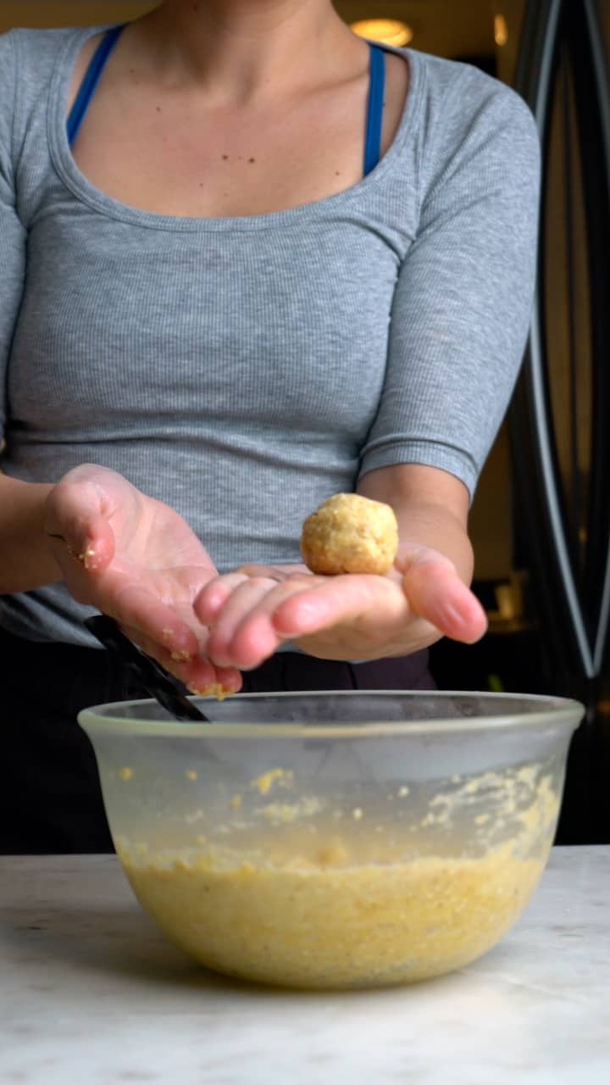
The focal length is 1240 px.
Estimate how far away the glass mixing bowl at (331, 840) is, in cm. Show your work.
Edge pixels: (80, 713), (583, 713)
Actual size ≈ 25.0 cm
Size in pixels = 583 - 80 = 503 px
Distance = focal length * actual size / size in pixels = 1240 * 25.0 / 503 = 61.6 cm
